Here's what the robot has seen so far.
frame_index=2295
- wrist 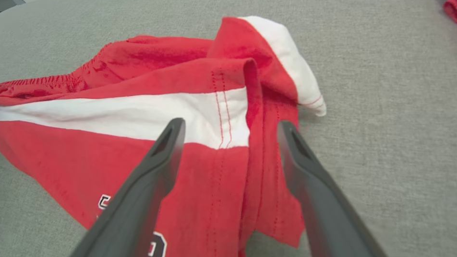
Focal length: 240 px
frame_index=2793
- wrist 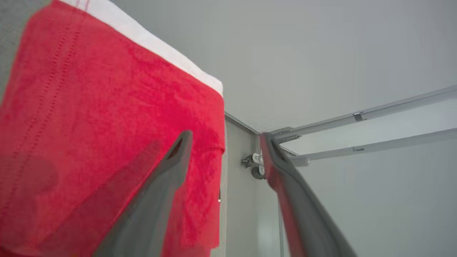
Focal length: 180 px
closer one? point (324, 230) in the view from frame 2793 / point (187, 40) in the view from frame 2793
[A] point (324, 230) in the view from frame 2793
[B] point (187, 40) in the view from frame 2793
[A]

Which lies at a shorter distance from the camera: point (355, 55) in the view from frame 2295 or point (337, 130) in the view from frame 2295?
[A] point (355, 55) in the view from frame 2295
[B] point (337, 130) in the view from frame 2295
[B]

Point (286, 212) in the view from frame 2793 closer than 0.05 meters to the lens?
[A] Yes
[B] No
[B]

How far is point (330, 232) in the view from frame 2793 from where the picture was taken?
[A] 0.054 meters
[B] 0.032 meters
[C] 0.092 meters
[A]

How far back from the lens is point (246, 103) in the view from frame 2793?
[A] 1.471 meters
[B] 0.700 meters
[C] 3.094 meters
[B]

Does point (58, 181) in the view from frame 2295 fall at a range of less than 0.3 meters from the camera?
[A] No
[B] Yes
[B]

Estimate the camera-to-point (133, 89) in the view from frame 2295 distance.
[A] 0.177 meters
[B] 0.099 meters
[A]

